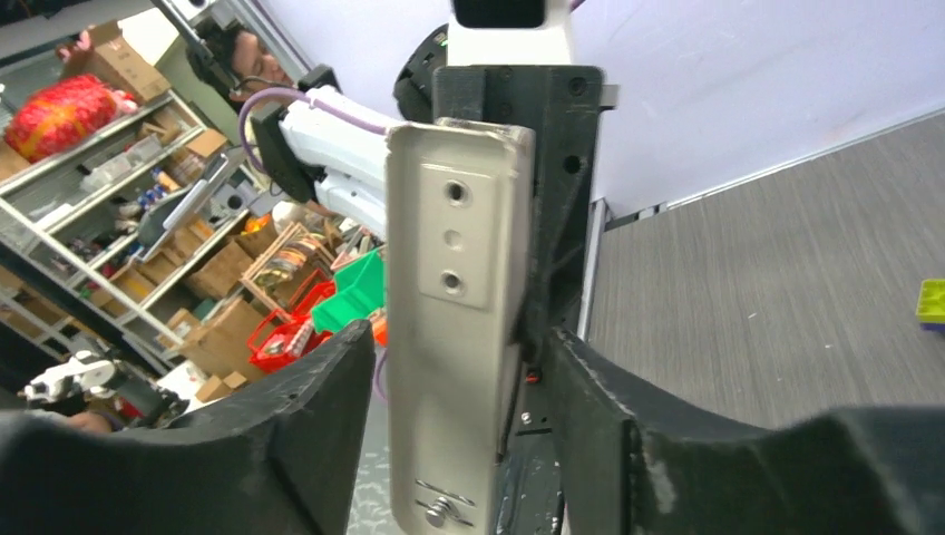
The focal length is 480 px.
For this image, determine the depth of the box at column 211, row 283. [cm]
It's roughly 342.5 cm from the lens.
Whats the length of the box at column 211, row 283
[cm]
Roughly 44.5 cm at its longest.
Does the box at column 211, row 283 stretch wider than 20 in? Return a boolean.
False
